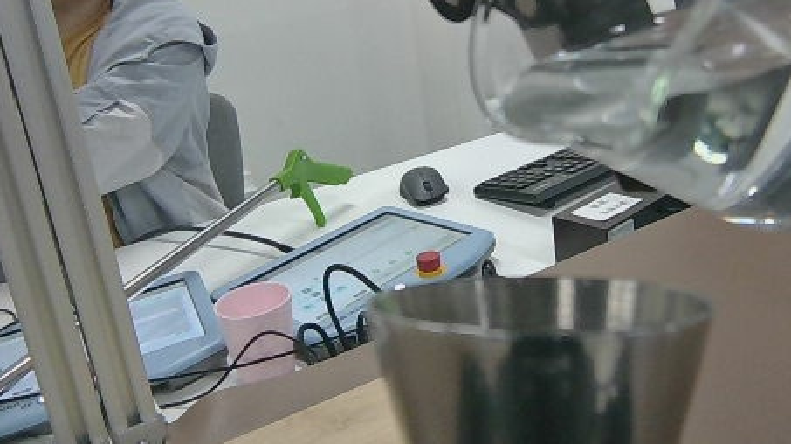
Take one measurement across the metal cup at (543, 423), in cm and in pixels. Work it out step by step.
Actual size ≈ 5.4 cm
Edges: (400, 423), (681, 423)
Size in the image = 681 - 400 = 281 px
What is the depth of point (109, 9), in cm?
125.6
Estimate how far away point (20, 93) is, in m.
0.471
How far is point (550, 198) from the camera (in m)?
1.167
